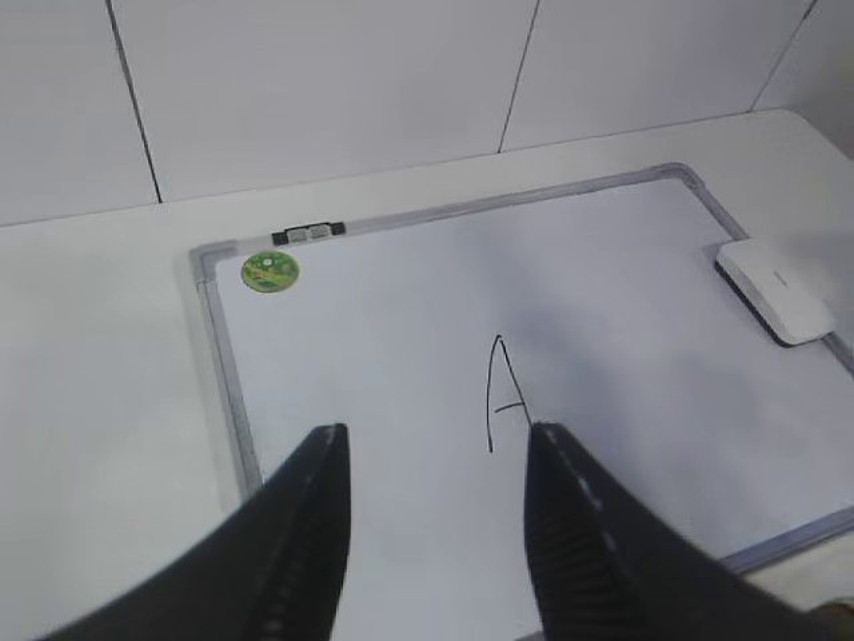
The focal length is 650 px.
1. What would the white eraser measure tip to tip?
5.0 in or so.
